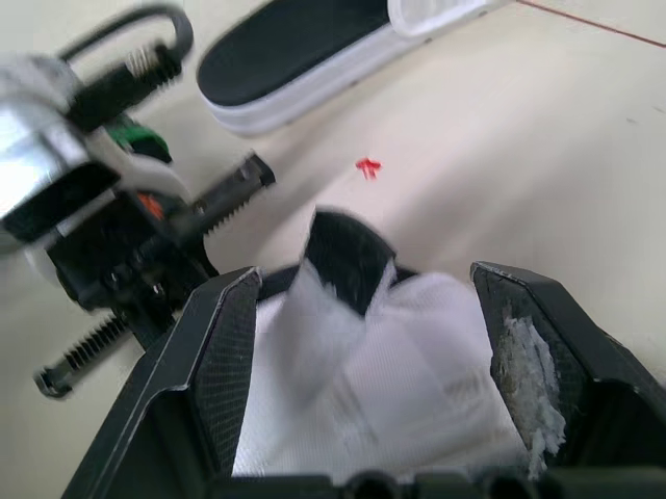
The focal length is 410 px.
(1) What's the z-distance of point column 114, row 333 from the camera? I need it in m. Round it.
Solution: Roughly 0.15 m
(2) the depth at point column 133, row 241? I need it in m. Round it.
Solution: Roughly 0.13 m
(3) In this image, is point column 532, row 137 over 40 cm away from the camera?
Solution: No
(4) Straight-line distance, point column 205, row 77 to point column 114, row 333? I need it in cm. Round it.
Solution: Roughly 16 cm
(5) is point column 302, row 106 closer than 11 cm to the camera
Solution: No
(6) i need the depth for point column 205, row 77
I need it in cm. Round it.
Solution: Roughly 24 cm
